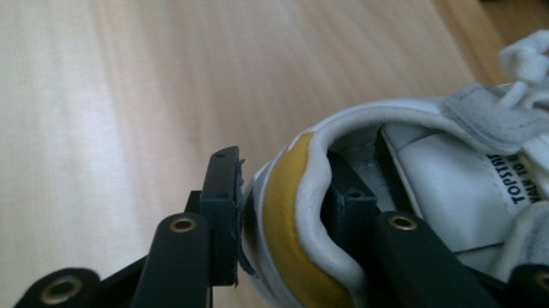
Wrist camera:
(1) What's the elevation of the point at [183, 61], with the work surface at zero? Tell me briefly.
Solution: It's 0.0 cm up.
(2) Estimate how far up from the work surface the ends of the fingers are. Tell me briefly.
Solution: The tips are 5.4 cm up.
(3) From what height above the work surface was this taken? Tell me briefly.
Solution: The camera is at 16.2 cm.
